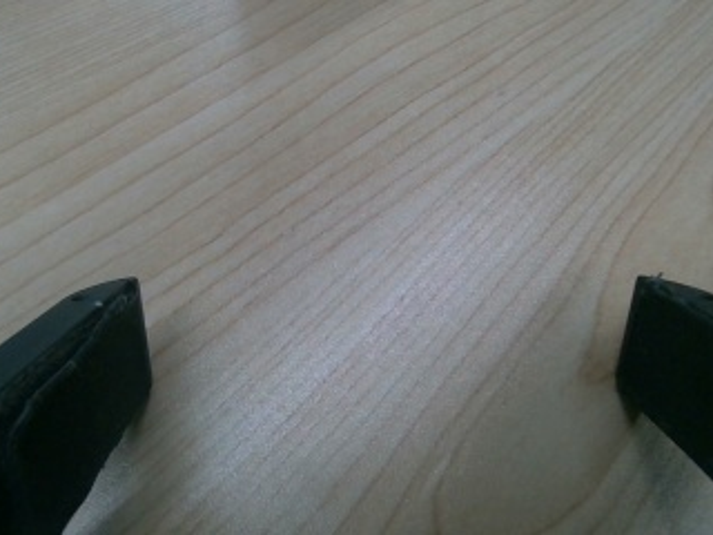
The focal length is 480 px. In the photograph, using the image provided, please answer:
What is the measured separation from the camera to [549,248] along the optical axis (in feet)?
0.359

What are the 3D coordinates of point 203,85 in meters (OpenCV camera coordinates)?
(-0.041, -0.049, 0.128)

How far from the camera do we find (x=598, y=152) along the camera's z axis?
0.122 meters

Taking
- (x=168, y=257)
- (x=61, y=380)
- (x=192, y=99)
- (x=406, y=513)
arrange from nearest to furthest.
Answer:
(x=61, y=380) < (x=406, y=513) < (x=168, y=257) < (x=192, y=99)

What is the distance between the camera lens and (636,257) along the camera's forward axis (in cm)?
10.9

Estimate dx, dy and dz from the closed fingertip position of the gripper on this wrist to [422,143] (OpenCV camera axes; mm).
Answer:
(12, -37, 9)

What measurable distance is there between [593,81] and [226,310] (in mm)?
114

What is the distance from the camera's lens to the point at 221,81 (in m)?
0.129

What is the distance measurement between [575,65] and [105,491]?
152 mm

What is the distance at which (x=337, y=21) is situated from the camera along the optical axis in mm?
141

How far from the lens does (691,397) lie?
0.073 m

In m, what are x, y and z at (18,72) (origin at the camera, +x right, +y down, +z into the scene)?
(-0.094, -0.055, 0.128)

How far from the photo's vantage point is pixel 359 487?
86mm

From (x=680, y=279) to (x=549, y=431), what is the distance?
0.153 ft

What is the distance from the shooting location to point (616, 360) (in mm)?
98

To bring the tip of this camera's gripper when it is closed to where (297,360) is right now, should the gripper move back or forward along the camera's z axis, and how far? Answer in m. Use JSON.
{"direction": "back", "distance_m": 0.017}

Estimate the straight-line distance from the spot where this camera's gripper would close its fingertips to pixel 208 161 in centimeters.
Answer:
5.2

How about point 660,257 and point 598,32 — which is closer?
point 660,257

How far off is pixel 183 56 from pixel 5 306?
81 mm

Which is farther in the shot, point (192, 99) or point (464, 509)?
point (192, 99)

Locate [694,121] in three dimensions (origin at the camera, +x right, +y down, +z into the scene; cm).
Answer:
(8.7, -3.8, 12.8)

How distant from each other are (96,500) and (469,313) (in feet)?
0.257

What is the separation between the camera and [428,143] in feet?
0.399

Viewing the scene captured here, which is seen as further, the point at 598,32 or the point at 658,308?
the point at 598,32

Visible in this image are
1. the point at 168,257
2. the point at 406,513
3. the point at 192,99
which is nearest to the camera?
the point at 406,513

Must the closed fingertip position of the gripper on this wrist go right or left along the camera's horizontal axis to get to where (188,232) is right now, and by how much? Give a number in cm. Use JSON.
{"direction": "left", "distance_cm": 4.3}

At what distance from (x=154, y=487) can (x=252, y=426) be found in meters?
0.020
